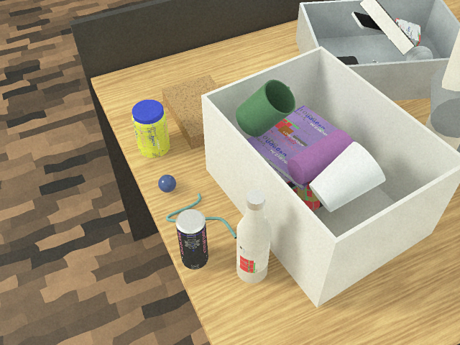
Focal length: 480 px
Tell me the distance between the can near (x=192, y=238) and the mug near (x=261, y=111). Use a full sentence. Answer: From the can near (x=192, y=238) to the mug near (x=261, y=111) it is 263 mm.
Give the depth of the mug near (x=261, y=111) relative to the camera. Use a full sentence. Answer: The depth at the mug near (x=261, y=111) is 881 mm.
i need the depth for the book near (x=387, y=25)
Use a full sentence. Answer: The camera is separated from the book near (x=387, y=25) by 1186 mm.
